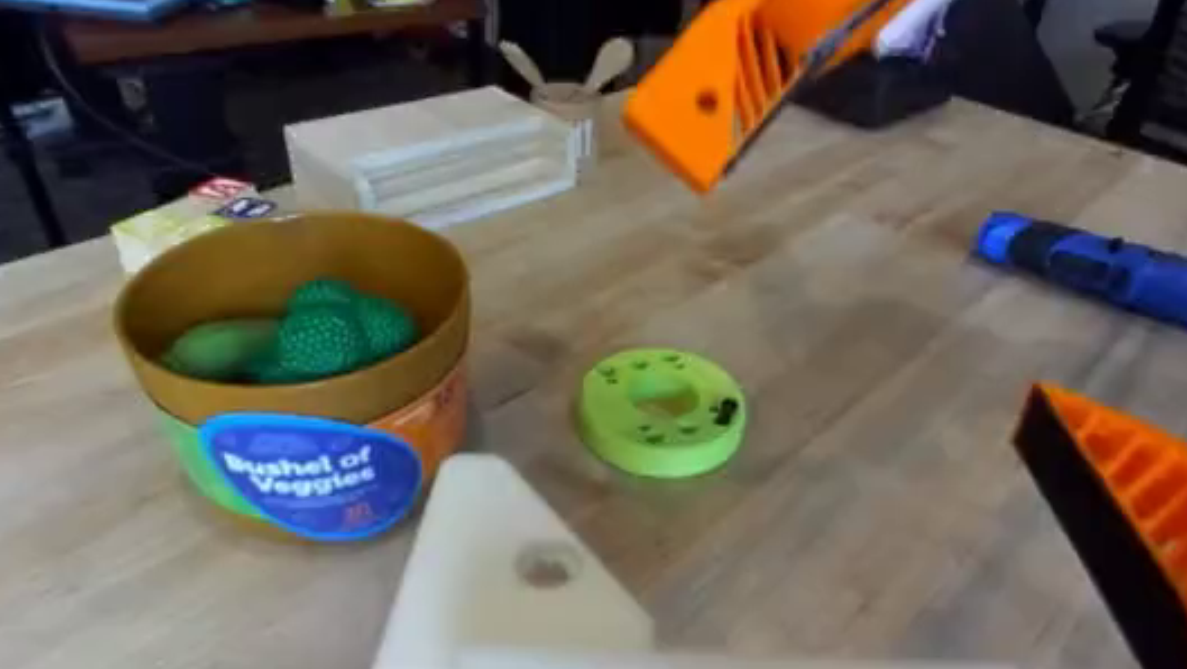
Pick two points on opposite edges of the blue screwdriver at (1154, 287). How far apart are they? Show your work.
Physical span ≈ 4.4 cm
Opposite edges: (1147, 314), (1164, 251)
Span in pixels = √((1164 - 1147)² + (314 - 251)²) = 65 px
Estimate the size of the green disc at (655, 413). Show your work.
Physical span ≈ 8.7 cm
Opposite edges: (577, 413), (746, 413)
Span in pixels = 746 - 577 = 169 px
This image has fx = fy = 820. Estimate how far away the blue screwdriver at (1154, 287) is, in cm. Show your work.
Depth = focal length × physical span / span in pixels = 820 × 4.4 / 65 = 55.5 cm
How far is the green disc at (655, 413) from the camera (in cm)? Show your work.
Depth = focal length × physical span / span in pixels = 820 × 8.7 / 169 = 42.2 cm
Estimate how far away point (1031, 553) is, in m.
0.387
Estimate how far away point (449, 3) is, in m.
1.540
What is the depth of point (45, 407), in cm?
41.3
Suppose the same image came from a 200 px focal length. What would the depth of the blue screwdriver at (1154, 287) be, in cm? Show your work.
Depth = focal length × physical span / span in pixels = 200 × 4.4 / 65 = 13.5 cm
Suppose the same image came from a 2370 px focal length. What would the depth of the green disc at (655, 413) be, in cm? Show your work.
Depth = focal length × physical span / span in pixels = 2370 × 8.7 / 169 = 122.0 cm
